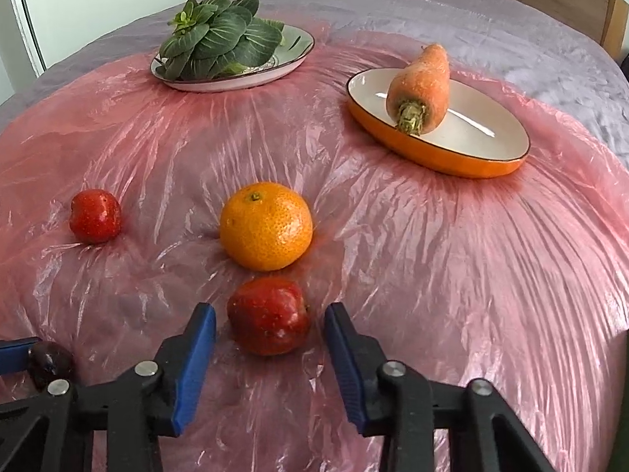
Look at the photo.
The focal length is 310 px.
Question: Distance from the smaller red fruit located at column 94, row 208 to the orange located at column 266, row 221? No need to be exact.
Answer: 10 centimeters.

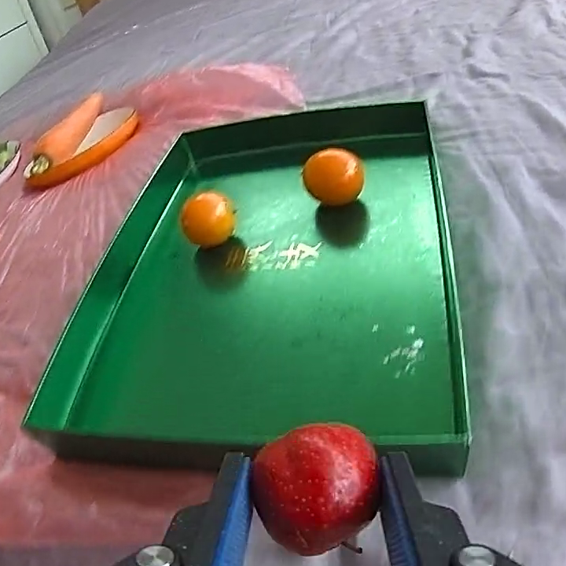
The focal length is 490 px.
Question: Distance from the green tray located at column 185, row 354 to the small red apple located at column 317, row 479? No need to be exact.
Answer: 18 centimeters.

